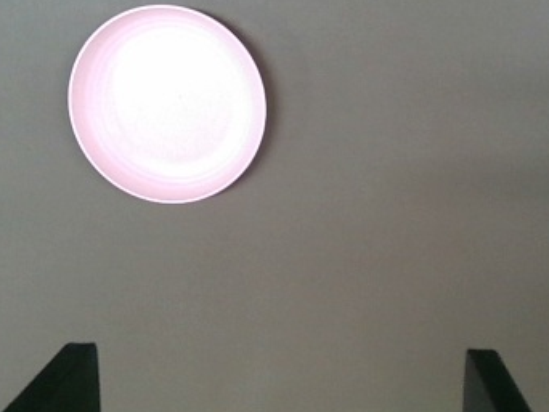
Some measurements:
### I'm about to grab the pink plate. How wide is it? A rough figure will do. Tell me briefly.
From the image, the width of the pink plate is estimated at 0.19 m.

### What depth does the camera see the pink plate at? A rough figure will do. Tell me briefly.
In this image, the depth of the pink plate is roughly 0.63 m.

